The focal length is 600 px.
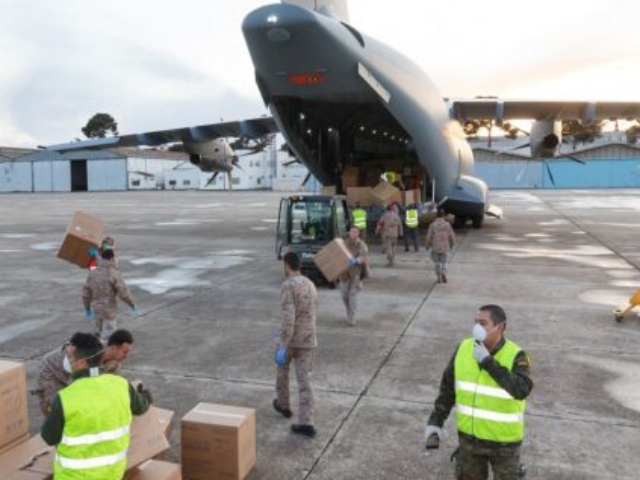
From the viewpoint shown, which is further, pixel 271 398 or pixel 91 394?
pixel 271 398

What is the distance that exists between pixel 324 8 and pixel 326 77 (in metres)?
2.01

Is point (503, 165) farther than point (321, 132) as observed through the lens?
Yes

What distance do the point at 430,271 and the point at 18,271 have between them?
10.6 metres

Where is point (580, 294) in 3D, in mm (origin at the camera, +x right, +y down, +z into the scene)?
(5167, 1086, 12536)

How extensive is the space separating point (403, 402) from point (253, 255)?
11866mm

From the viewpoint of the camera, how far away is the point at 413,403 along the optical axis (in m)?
6.66

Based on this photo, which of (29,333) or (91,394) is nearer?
(91,394)

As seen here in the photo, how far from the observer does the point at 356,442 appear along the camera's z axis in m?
5.71

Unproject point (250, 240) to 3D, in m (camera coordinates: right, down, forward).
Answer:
(-2.59, 0.00, 22.11)

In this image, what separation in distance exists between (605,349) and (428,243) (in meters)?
5.37

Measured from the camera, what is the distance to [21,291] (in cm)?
1263

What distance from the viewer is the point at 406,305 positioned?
454 inches

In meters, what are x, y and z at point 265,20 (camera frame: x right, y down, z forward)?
(-1.24, -4.95, 13.52)

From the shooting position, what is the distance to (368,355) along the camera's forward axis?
27.6 ft

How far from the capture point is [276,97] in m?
17.0

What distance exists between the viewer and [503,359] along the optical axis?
4018mm

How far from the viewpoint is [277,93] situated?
16663 millimetres

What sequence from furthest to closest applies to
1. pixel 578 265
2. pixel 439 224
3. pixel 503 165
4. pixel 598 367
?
pixel 503 165
pixel 578 265
pixel 439 224
pixel 598 367

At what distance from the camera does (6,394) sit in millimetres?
4065

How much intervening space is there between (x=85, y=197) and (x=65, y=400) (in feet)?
202

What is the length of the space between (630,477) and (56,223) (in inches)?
1159

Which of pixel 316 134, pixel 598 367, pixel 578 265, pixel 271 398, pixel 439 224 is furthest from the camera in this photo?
pixel 316 134
